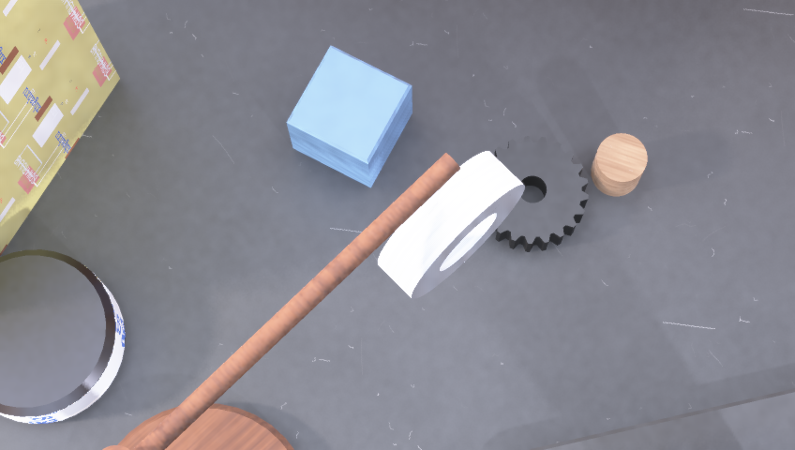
<question>Has the spot at (x=25, y=320) got more than 47cm of space between it and the camera?</question>
<answer>yes</answer>
<question>camera to the cylinder seen at (x=619, y=164) distance pls
Roughly is fine.</question>
<answer>81cm</answer>
<question>How far would I have to move to get from the block seen at (x=351, y=115) to the gear seen at (x=554, y=187) in a straight line? Roughly is fine.</question>
<answer>11cm</answer>
<question>Please tell me the depth of the block seen at (x=351, y=115) as seen from the camera. Roughly is fine.</question>
<answer>80cm</answer>
<question>depth of the gear seen at (x=554, y=187)
Roughly is fine.</question>
<answer>82cm</answer>
<question>What depth would a depth sensor at the camera report for the spot at (x=21, y=373)? Roughly is fine.</question>
<answer>78cm</answer>
<question>What depth does the camera see the spot at (x=337, y=142) at? Roughly is fine.</question>
<answer>80cm</answer>
<question>I want to know how far the spot at (x=230, y=57) is from the camera. Roughly is fine.</question>
<answer>86cm</answer>
